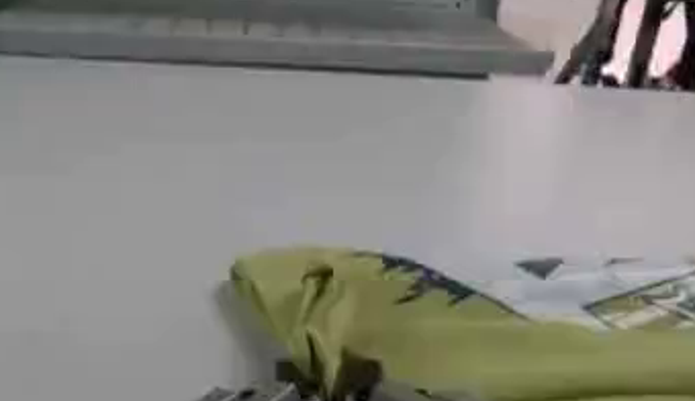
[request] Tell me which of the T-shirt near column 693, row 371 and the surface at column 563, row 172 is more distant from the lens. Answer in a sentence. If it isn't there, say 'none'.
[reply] I'd go with the surface at column 563, row 172.
